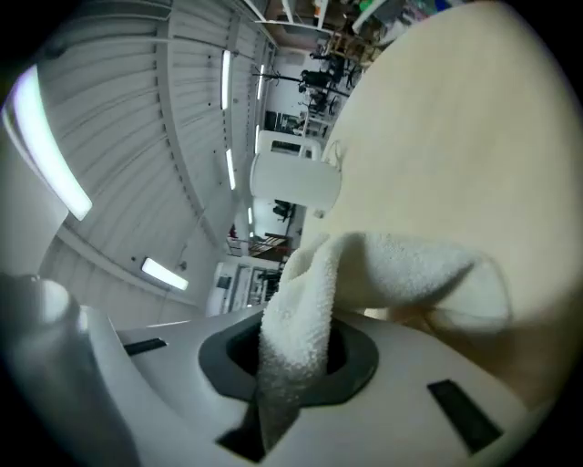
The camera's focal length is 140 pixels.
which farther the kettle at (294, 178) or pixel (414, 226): the kettle at (294, 178)
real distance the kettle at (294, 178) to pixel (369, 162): 0.19 meters
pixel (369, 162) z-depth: 0.22 meters
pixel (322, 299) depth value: 0.07 meters
